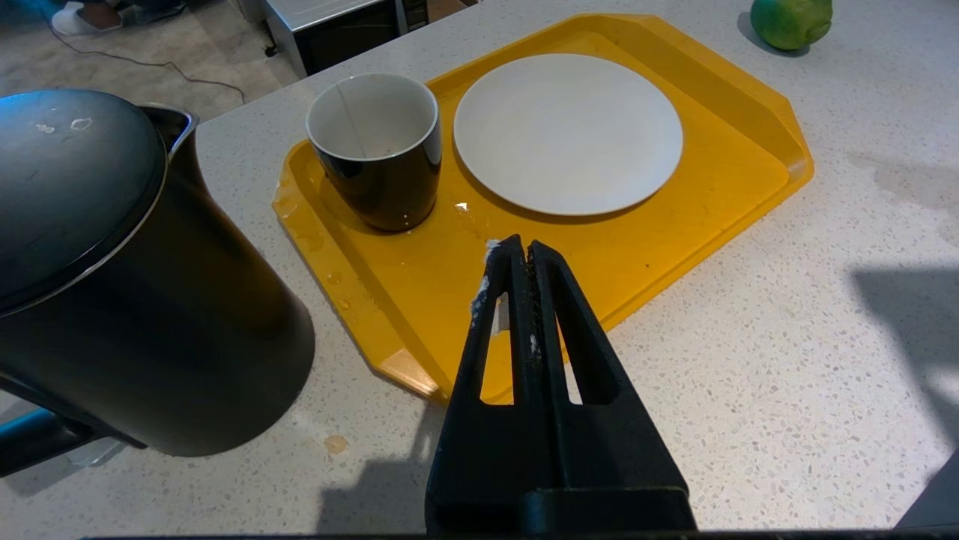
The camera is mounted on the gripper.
Query: Moving straight at a fixed speed, which of the black mug or the black kettle would take the camera fewer seconds to touch?
Result: The black kettle
Query: Suppose the lens is sharp at the distance of the black kettle. Is the black mug blurry from being in front of the focus or behind the focus?
Result: Behind the focus
Query: In which direction, left or right, would the black kettle travel across the frame if it were brought toward the middle?
Result: Right
